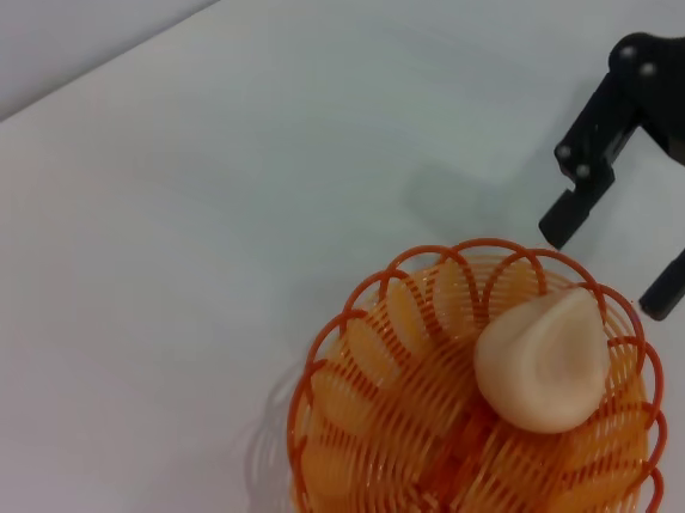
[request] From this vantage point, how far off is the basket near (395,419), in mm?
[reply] approx. 300 millimeters
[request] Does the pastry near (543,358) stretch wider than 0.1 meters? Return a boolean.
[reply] false
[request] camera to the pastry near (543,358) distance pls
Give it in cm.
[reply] approx. 28.4 centimeters
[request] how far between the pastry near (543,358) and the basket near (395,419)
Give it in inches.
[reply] approx. 2.6 inches
